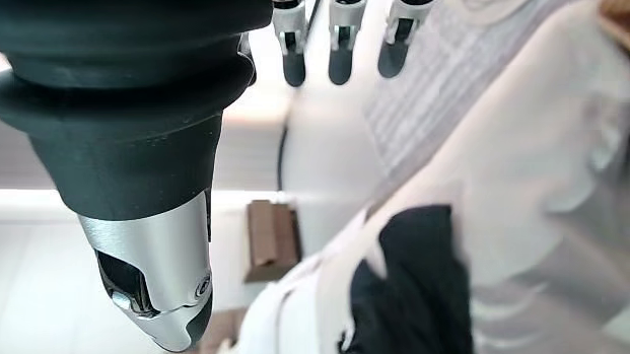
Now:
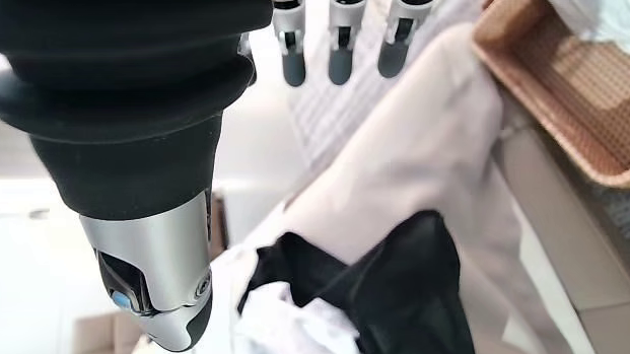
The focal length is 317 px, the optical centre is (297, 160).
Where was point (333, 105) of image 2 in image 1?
[414, 109]
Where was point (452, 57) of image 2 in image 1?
[574, 35]
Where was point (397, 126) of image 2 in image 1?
[509, 114]
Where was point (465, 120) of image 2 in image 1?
[596, 103]
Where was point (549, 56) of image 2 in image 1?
out of view
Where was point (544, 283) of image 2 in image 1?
out of view
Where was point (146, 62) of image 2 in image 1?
on the gripper
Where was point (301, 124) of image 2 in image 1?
[378, 131]
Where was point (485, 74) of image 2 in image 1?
[618, 51]
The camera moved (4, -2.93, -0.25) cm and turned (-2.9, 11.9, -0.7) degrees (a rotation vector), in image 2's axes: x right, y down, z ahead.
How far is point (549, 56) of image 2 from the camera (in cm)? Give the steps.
Same point in image 1: out of view, so can't triangulate
Depth: about 46.3 cm
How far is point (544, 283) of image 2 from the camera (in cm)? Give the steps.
Same point in image 1: out of view, so can't triangulate
Depth: about 37.2 cm
